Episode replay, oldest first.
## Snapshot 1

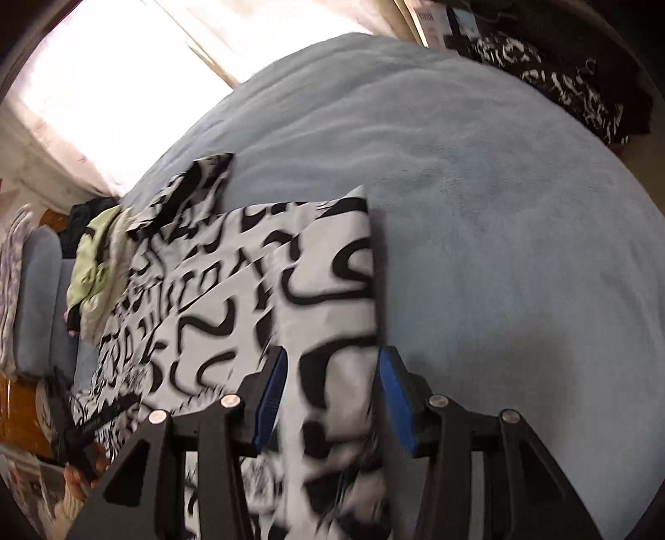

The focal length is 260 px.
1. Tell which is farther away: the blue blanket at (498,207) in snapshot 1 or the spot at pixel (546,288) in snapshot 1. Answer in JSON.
{"answer": "blue blanket at (498,207) in snapshot 1"}
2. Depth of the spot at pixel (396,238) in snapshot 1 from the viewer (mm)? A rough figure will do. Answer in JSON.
{"answer_mm": 188}
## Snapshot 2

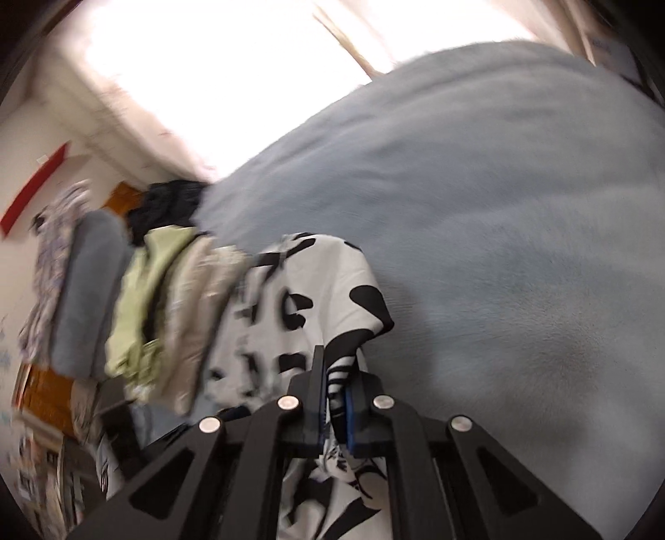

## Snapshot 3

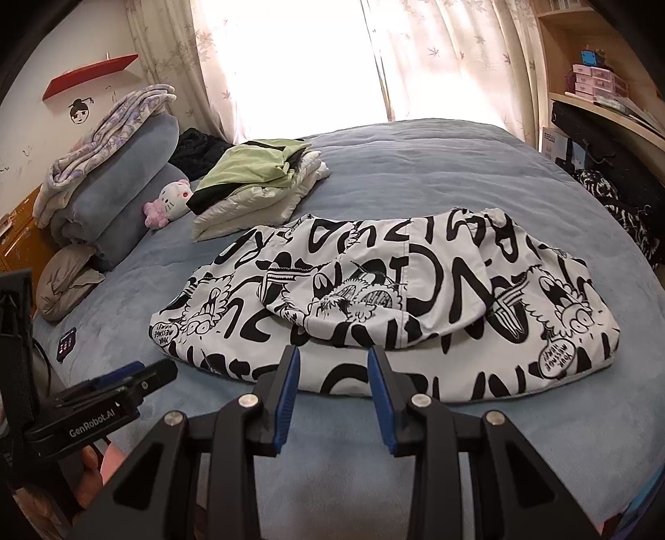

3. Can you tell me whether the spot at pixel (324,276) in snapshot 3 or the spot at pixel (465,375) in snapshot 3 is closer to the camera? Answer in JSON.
{"answer": "spot at pixel (465,375) in snapshot 3"}
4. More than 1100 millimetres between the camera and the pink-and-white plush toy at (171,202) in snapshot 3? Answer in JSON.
{"answer": false}
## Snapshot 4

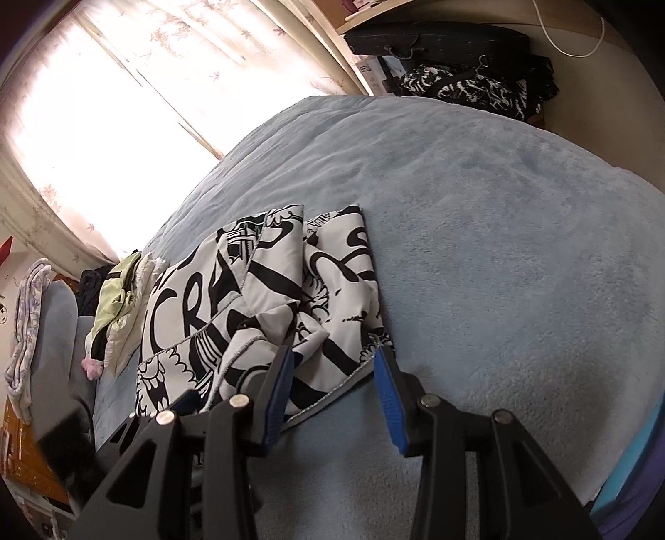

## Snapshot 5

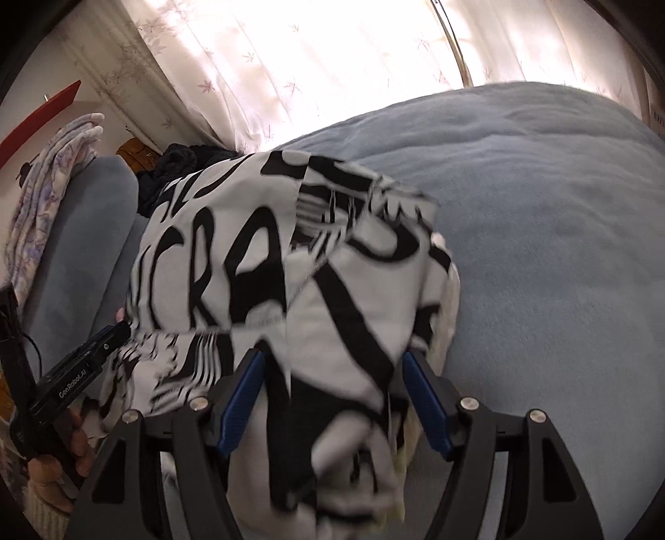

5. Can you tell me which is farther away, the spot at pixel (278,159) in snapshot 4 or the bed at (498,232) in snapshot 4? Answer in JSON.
{"answer": "spot at pixel (278,159) in snapshot 4"}
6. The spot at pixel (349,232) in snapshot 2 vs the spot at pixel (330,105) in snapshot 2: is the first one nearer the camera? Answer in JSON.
{"answer": true}
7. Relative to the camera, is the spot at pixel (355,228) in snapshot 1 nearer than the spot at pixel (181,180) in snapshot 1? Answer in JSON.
{"answer": true}
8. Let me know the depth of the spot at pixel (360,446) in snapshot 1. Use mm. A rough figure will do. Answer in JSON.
{"answer_mm": 118}
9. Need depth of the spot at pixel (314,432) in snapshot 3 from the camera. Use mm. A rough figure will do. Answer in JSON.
{"answer_mm": 192}
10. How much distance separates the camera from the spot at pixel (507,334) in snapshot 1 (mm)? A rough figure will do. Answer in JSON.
{"answer_mm": 124}
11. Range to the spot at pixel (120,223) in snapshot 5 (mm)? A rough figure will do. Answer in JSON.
{"answer_mm": 449}
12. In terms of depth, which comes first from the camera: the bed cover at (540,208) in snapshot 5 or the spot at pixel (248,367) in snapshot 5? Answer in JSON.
{"answer": "spot at pixel (248,367) in snapshot 5"}
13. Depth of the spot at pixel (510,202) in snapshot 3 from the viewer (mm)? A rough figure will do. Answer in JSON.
{"answer_mm": 415}
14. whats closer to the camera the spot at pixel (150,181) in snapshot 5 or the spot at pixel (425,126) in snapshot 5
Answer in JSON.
{"answer": "spot at pixel (425,126) in snapshot 5"}
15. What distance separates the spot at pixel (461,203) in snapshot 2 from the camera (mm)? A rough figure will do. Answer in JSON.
{"answer_mm": 196}
